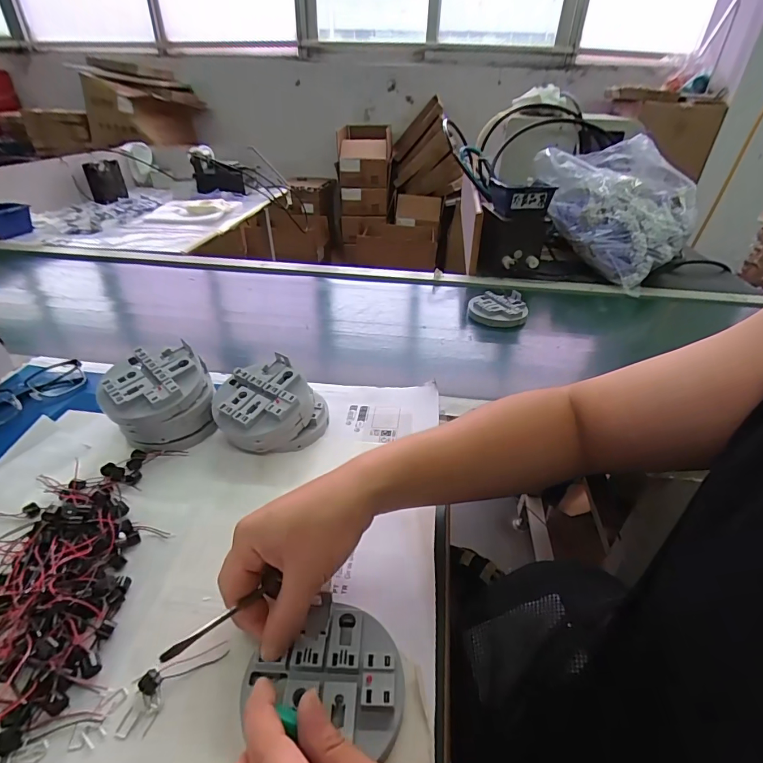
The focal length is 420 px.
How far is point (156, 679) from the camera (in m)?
0.283
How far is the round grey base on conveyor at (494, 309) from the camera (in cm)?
76.4
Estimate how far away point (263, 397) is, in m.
0.445
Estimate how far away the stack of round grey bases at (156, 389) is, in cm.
46.9
